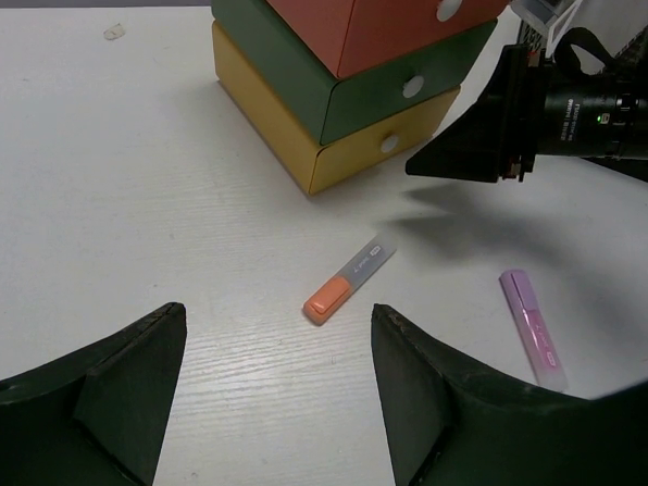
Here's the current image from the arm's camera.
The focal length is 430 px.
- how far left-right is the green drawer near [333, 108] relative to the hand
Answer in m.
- right: 0.037 metres
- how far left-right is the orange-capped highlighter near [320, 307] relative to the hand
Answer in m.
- right: 0.029 metres
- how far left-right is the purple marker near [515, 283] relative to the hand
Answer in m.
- right: 0.220 metres
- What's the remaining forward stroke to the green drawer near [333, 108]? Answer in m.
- 0.230 metres
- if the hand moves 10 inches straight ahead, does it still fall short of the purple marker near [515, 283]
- no
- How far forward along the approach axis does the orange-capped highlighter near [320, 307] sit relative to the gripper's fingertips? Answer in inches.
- 5.1 inches
